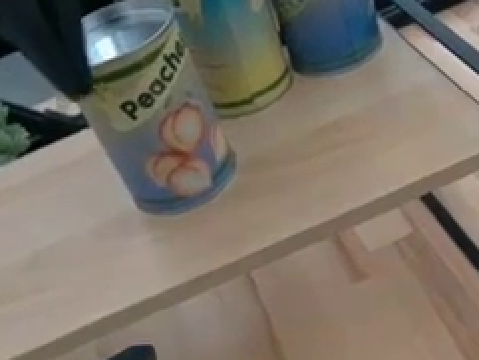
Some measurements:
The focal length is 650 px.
Would the can at (148, 112) go between two walls 3 cm apart? (Y/N)

N.

Tell me the distance from the viewpoint to the can at (148, 112).

32 cm.

Longest visible extent of the can at (148, 112)?

11 cm.

